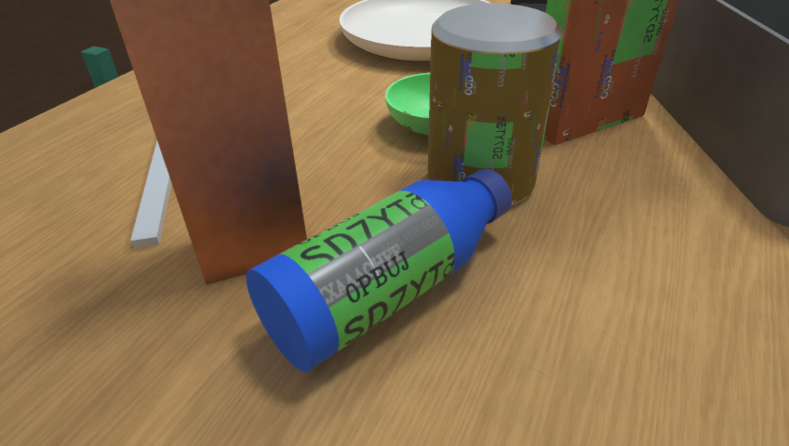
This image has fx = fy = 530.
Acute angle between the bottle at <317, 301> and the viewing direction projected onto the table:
49°
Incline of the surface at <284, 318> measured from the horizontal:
90°
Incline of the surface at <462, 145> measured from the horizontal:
90°
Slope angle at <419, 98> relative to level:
44°
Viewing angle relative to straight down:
51°
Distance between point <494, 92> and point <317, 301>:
15.1 centimeters
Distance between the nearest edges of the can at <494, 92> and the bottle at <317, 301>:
0.4 centimeters
